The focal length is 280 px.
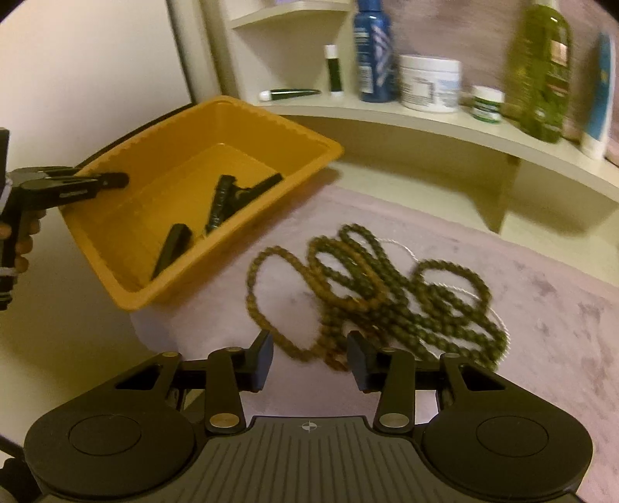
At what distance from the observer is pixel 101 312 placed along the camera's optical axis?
0.535m

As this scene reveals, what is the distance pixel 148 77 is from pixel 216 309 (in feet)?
1.600

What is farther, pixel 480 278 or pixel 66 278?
pixel 66 278

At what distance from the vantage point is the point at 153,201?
338 mm

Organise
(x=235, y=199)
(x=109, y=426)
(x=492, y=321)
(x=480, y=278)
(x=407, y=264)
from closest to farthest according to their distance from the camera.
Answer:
(x=109, y=426)
(x=492, y=321)
(x=480, y=278)
(x=407, y=264)
(x=235, y=199)

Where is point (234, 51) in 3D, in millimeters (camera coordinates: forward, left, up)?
(308, 96, 292)

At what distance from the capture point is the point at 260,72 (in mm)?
353

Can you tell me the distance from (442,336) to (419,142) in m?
0.271

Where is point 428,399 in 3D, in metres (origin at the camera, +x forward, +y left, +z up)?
(0.157, -0.076, -0.083)

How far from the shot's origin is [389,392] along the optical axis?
0.221 feet

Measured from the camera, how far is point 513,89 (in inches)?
8.15

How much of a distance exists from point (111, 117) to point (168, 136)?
211 millimetres

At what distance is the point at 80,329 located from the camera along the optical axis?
0.502 meters

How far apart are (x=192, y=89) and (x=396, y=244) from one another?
0.522 meters

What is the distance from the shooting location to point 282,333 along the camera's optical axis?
8.24 inches

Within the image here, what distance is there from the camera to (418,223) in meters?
0.276

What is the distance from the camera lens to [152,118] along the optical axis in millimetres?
462

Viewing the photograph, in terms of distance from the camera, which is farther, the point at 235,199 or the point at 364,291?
the point at 235,199

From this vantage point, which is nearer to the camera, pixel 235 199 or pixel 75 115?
pixel 235 199

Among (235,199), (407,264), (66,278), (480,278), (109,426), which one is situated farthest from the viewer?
(66,278)

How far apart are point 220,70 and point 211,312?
0.487m

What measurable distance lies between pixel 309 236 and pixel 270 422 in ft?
0.770

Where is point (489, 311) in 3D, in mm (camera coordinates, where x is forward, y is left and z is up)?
(190, -142, -34)
